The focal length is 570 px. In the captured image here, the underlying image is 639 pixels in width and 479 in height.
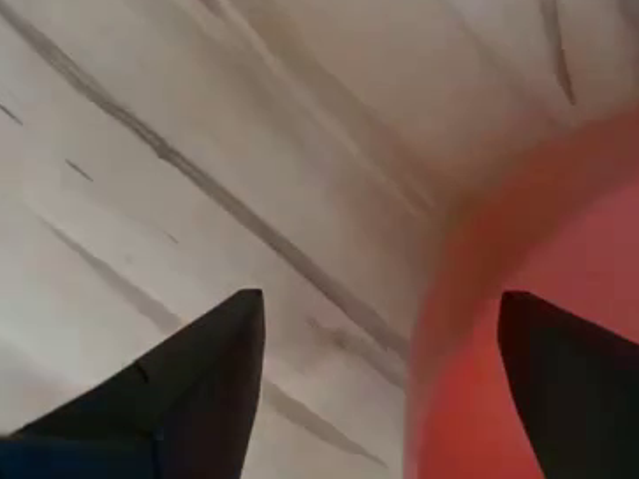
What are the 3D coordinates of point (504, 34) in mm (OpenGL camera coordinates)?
(51, 57, -155)

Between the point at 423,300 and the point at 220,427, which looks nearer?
the point at 220,427

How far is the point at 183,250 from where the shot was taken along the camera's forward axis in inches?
7.06

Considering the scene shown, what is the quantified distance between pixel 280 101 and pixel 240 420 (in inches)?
3.90

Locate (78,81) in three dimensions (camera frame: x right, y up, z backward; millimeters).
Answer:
(-66, 43, -156)

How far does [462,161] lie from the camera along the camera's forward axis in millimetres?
171

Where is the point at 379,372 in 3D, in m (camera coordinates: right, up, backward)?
(0.021, -0.047, -0.203)

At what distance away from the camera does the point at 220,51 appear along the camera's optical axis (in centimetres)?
15.4

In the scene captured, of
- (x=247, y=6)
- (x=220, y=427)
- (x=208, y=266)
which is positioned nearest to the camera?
(x=220, y=427)

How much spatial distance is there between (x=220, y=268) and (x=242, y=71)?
6.2 centimetres

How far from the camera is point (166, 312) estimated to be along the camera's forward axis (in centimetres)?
18.9

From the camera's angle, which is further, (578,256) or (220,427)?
(578,256)

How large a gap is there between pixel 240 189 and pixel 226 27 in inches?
1.82

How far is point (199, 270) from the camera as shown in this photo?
18.3 centimetres

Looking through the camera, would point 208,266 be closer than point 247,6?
No

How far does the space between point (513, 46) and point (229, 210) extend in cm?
9.5

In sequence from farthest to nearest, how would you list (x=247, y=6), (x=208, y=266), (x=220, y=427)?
(x=208, y=266) → (x=247, y=6) → (x=220, y=427)

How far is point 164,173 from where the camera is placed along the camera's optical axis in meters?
0.168

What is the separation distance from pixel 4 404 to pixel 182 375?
167 mm

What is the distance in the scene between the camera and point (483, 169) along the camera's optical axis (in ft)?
0.565

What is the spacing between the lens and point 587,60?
0.159m

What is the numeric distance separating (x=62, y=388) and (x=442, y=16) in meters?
0.173

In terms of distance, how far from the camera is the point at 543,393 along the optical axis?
0.291 feet
